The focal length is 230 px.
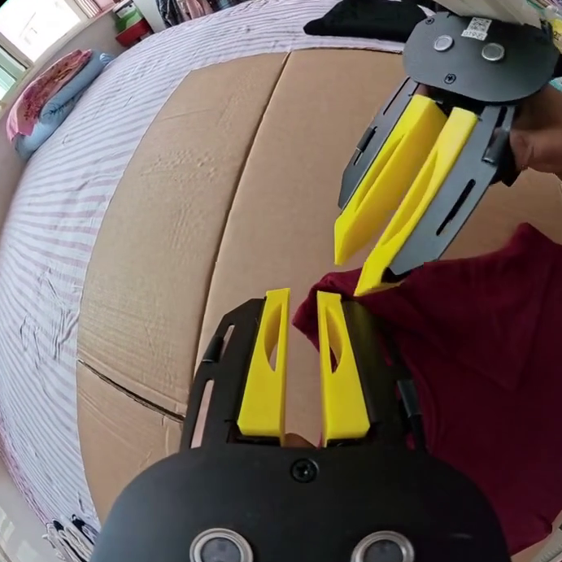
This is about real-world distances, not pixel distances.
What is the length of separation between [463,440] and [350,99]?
20.02 inches

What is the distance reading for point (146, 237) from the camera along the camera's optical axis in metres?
0.326

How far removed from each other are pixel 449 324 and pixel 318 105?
371 mm

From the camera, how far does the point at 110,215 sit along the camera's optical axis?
36.3cm

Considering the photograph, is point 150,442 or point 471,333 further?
point 150,442

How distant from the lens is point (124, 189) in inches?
14.46

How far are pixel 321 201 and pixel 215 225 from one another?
0.144 metres

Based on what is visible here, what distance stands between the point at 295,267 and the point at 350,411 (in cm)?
20.8

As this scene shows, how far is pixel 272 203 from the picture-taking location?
28.9 centimetres

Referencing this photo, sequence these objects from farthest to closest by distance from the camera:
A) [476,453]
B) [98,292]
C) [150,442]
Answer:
1. [98,292]
2. [150,442]
3. [476,453]

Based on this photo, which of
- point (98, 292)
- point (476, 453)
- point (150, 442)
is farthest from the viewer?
point (98, 292)

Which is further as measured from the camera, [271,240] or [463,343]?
[271,240]

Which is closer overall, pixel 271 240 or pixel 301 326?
pixel 301 326

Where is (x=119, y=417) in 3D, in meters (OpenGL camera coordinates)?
(-0.269, -0.216, -0.279)

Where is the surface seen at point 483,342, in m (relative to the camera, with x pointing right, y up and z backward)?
(0.218, -0.065, -0.182)

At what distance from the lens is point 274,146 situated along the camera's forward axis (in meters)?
0.309

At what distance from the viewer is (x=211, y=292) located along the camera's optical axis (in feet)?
0.928

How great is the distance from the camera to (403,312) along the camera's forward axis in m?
0.209

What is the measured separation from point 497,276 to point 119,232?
559 millimetres

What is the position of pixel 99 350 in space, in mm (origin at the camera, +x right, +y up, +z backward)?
(-313, -112, -311)

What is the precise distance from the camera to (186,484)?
4.1 centimetres

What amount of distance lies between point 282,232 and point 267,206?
4.4 centimetres

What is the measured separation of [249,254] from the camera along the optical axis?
281 millimetres
